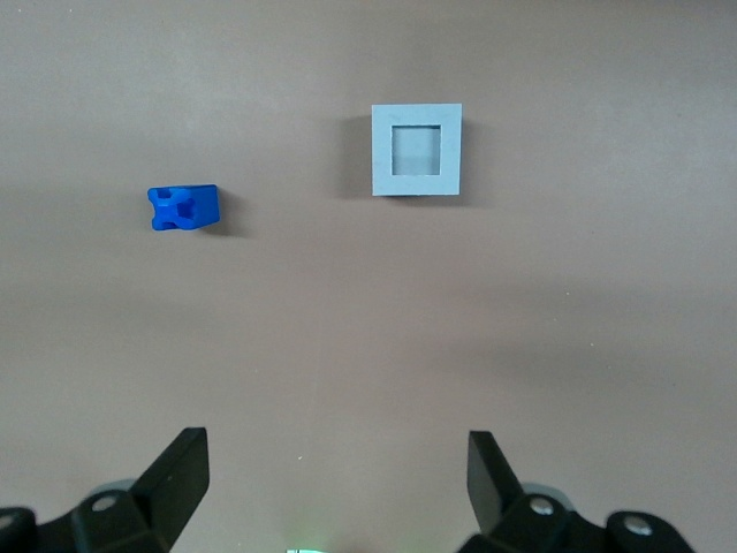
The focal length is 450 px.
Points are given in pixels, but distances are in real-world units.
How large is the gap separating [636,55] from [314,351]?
1.717 ft

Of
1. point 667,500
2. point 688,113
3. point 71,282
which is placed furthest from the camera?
point 667,500

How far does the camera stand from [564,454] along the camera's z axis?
2.034 ft

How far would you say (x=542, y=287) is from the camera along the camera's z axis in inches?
22.24

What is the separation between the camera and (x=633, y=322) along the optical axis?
573mm

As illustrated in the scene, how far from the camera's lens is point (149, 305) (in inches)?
22.94

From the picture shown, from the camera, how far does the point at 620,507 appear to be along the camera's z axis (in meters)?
0.638

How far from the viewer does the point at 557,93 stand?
51.0 cm

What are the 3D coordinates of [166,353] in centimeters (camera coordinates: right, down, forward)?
(-28.1, 10.3, 59.8)

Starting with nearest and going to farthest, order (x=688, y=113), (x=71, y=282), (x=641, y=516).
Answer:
(x=641, y=516) < (x=688, y=113) < (x=71, y=282)

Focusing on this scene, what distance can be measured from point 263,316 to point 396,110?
30.8cm

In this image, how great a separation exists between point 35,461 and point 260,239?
0.483m

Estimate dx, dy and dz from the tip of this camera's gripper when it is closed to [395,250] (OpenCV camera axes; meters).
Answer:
(0.037, -0.087, 0.403)

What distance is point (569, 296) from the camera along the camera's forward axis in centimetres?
56.7

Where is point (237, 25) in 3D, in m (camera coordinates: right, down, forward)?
(-0.155, -0.286, 0.500)

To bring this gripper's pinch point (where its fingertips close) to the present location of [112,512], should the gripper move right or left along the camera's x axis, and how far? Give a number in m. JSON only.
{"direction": "left", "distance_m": 0.046}

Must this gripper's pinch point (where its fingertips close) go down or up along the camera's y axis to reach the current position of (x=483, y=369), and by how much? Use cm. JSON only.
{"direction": "down", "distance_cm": 7.0}

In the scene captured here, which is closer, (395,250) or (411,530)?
(395,250)

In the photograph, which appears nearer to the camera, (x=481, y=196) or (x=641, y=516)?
(x=641, y=516)

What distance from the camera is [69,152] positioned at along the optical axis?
1.765ft

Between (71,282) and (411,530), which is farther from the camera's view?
(411,530)

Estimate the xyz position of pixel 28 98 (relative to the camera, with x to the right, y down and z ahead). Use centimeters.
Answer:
(-41.1, -21.3, 52.4)

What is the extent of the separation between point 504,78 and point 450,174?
147mm

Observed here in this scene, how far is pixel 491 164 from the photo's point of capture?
0.531 metres

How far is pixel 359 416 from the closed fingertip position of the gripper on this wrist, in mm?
480

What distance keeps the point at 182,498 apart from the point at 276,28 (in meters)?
0.511

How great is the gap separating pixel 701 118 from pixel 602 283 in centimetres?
22.0
